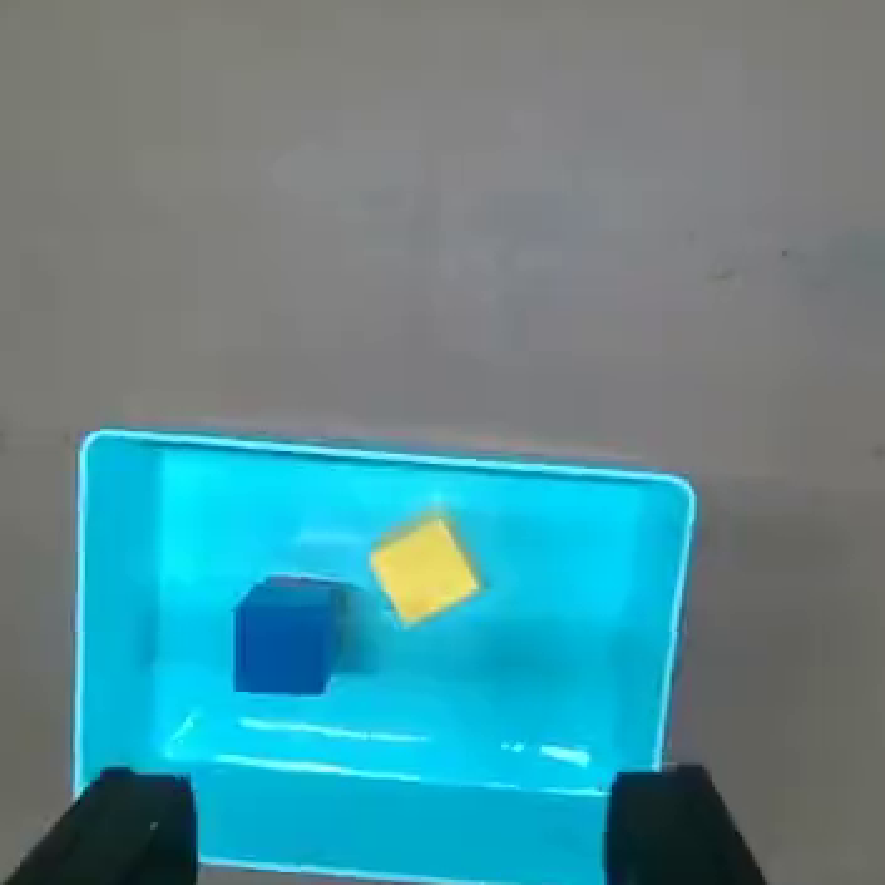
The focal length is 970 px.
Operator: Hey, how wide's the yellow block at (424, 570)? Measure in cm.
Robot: 5.7
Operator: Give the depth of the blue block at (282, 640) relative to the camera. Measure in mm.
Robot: 517
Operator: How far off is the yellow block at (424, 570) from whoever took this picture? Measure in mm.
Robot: 559
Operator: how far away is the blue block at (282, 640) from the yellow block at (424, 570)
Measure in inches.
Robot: 3.6
